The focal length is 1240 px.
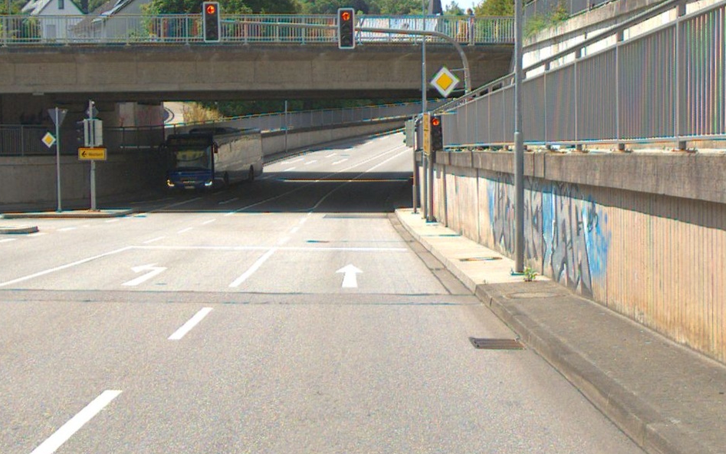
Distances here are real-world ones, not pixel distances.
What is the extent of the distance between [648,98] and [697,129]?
167cm

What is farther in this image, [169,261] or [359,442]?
[169,261]

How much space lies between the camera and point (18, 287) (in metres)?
17.7

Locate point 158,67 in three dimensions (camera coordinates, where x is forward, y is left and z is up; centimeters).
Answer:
(5294, 876, 650)

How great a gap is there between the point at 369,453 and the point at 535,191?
1239 centimetres

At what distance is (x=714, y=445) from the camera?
21.7ft

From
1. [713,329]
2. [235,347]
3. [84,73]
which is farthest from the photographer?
[84,73]

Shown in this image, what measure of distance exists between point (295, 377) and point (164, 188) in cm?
5846

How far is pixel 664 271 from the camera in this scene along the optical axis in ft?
37.0

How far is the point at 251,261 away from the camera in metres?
23.7

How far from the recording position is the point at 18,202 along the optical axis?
5358cm

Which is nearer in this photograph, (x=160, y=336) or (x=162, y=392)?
(x=162, y=392)

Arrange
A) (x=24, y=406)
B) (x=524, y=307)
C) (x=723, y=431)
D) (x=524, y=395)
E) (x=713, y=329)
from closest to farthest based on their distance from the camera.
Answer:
(x=723, y=431) < (x=24, y=406) < (x=524, y=395) < (x=713, y=329) < (x=524, y=307)

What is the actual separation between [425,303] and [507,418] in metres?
7.74

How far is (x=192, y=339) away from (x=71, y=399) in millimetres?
3460

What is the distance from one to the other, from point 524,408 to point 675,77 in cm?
384

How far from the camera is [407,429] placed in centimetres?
784

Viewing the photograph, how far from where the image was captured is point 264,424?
809 cm

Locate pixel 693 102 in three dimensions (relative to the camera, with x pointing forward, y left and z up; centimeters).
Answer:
(1048, -282, 101)

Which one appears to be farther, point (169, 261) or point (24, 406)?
point (169, 261)

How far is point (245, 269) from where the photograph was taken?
21.9 metres

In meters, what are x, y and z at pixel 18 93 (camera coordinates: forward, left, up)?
(52.03, 14.46, 5.34)

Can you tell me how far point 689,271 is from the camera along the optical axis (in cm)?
1044
